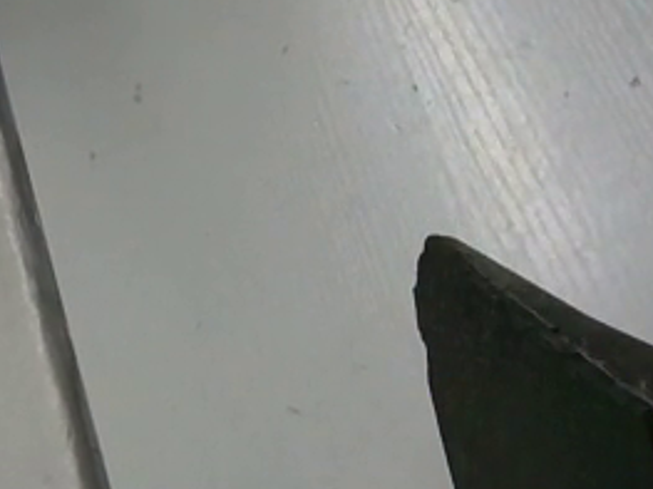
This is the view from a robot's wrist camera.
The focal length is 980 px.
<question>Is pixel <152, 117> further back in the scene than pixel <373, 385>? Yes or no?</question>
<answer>Yes</answer>
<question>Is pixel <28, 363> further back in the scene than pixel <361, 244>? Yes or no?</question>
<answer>Yes</answer>
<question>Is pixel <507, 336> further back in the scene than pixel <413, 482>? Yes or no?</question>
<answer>No</answer>
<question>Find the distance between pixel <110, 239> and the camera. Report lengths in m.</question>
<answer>Roughly 0.459 m</answer>
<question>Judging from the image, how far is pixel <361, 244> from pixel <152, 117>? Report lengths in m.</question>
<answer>Roughly 0.125 m</answer>
